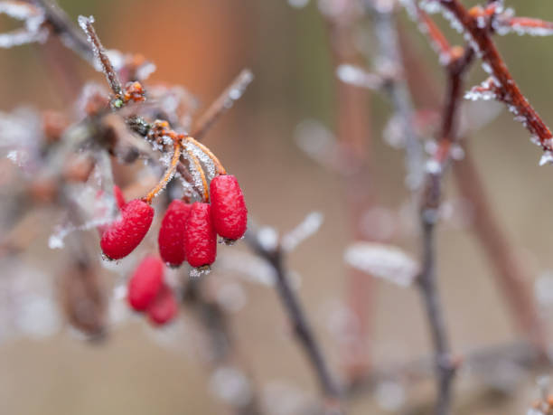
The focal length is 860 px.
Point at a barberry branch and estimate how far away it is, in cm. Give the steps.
Pixel: (101, 56)
Edge pixels: (82, 16), (117, 107)
Span in pixels = sqrt((117 - 82)^2 + (107 - 16)^2) = 97 px
Physical span ≈ 1.4 cm
Distance from the camera = focal length * physical span / span in pixels = 860 * 1.4 / 97 = 12.4 cm
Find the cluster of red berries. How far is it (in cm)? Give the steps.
Pixel: (173, 241)
Edge pixels: (127, 285), (239, 189)
Span in pixels = sqrt((239 - 127)^2 + (285 - 189)^2) = 148 px
Physical span ≈ 2.2 cm
Distance from the camera = focal length * physical span / span in pixels = 860 * 2.2 / 148 = 12.8 cm
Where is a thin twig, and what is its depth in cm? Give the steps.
Pixel: (298, 319)
Edge pixels: (251, 225), (340, 411)
Span in pixels = sqrt((340 - 251)^2 + (411 - 225)^2) = 206 px
Physical span ≈ 4.2 cm
Distance from the camera = focal length * physical span / span in pixels = 860 * 4.2 / 206 = 17.5 cm
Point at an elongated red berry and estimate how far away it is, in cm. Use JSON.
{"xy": [228, 207], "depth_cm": 12.6}
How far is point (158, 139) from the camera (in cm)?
13.0
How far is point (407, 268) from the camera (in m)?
0.173
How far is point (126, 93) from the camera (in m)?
0.126
